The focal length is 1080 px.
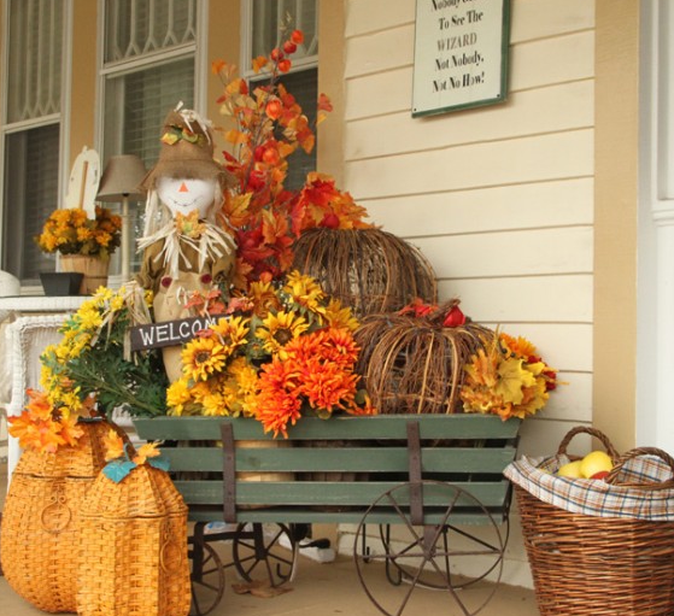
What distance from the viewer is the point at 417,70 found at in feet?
11.9

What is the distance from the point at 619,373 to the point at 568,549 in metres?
0.67

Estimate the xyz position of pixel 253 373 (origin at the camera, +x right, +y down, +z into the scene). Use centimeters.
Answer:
(-22, 17, 285)

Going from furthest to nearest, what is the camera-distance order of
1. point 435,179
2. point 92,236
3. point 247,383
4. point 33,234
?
1. point 33,234
2. point 92,236
3. point 435,179
4. point 247,383

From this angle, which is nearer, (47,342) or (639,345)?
(639,345)

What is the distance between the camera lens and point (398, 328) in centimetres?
290

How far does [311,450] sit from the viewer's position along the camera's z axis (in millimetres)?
2867

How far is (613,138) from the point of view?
10.3ft

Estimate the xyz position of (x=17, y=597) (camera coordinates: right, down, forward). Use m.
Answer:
(-0.94, 0.85, 3.19)

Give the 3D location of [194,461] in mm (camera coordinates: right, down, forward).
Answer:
(-384, 413, 2925)

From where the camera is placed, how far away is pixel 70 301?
421 centimetres

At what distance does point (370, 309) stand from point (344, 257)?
178 millimetres

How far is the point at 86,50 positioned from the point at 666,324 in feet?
11.7

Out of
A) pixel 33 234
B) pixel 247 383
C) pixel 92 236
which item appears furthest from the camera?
pixel 33 234

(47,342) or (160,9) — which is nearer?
(47,342)

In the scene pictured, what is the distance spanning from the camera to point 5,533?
2954mm

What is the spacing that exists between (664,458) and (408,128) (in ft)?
5.15

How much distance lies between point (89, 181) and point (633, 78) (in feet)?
9.14

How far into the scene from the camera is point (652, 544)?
255cm

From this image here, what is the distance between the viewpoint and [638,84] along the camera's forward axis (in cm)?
307

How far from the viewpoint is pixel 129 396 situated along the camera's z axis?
3047 mm

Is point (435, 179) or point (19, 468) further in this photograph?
point (435, 179)

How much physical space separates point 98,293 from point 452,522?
1191 mm
